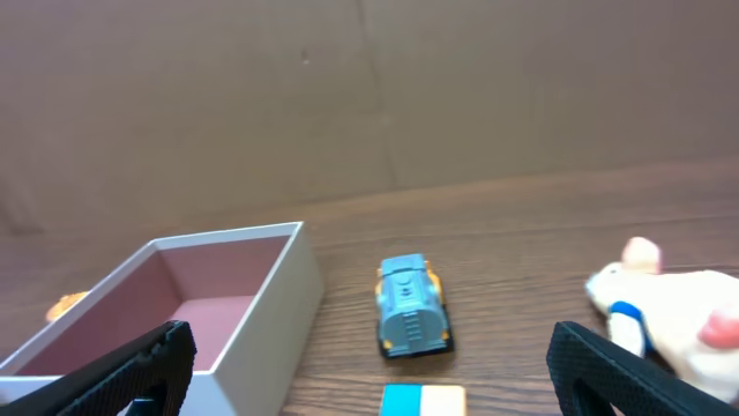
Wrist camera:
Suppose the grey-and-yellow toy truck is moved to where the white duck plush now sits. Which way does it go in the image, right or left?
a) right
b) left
a

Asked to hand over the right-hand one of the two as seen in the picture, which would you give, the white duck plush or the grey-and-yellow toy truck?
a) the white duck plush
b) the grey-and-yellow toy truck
a

